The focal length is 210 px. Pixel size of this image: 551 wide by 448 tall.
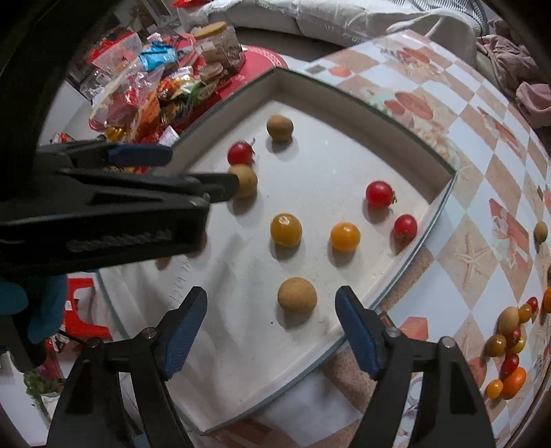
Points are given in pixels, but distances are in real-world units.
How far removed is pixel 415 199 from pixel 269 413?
0.22m

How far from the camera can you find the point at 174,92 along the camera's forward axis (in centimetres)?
43.9

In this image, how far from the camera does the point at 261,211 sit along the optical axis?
0.561ft

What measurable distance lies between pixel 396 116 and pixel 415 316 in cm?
19.7

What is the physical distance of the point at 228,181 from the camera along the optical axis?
0.407 ft

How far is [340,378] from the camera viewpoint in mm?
130

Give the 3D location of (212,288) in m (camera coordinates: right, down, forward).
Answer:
(-0.047, 0.042, 0.163)

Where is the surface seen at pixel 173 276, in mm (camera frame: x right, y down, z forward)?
(-86, 36, 173)

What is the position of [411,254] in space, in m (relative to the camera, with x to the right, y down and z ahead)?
(0.089, 0.012, 0.112)

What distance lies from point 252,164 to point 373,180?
107mm

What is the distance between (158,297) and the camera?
0.17 metres

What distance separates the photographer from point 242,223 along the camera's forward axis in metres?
0.17

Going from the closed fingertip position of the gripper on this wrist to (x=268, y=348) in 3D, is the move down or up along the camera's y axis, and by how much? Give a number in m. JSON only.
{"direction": "down", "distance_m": 0.048}

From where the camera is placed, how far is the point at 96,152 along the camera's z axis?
98 millimetres

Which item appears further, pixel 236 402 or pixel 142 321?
pixel 142 321

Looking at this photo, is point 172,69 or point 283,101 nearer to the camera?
point 283,101

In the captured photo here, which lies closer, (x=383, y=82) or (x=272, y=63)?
(x=383, y=82)

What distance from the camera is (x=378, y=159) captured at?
0.534ft

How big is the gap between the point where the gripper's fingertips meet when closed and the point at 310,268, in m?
0.04

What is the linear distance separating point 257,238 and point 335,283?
69 mm

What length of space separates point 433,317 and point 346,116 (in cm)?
19.6

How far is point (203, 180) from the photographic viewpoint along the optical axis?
0.11m

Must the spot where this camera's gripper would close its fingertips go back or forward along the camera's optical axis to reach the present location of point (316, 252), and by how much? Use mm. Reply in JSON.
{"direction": "forward", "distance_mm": 25}

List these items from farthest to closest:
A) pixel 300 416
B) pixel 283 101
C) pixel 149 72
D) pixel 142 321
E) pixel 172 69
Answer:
pixel 172 69 → pixel 149 72 → pixel 283 101 → pixel 142 321 → pixel 300 416

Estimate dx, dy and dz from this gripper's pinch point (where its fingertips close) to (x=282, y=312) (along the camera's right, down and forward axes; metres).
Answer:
(0.008, 0.020, 0.019)

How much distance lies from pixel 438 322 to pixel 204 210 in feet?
0.61

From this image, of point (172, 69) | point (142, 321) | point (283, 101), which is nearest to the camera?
point (142, 321)
